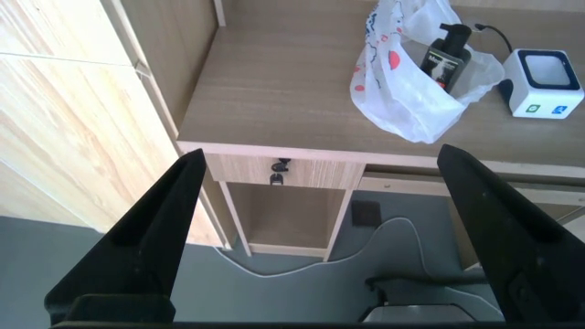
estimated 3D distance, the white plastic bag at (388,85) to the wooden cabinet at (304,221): 637 millimeters
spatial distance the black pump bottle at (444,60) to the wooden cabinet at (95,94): 534 millimeters
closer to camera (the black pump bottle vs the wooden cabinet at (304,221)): the black pump bottle
